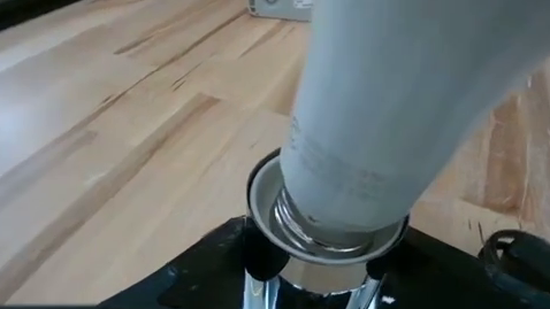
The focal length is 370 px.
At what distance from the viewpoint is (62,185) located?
0.588 feet

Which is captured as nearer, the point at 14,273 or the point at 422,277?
the point at 422,277

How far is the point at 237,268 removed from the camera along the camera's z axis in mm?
91

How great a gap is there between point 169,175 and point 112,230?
4.1 cm

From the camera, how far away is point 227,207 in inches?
7.01

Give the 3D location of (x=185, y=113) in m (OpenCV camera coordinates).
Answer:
(-0.054, -0.025, 0.227)

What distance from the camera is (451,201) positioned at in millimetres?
188

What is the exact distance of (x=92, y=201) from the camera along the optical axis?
17.3 centimetres

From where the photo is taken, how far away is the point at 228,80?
25.6cm

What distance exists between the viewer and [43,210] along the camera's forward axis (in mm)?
166

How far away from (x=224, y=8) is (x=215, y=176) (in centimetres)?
21.6

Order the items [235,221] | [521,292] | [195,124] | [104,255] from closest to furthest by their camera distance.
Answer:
[521,292] → [235,221] → [104,255] → [195,124]

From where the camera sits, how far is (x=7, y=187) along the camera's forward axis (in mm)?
174

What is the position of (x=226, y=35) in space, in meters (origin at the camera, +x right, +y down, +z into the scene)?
(-0.040, -0.097, 0.308)

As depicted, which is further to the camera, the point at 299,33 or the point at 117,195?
the point at 299,33

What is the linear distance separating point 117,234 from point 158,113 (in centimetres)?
8.8

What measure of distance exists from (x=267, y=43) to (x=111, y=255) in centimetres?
21.1

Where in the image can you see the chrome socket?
(281, 304)
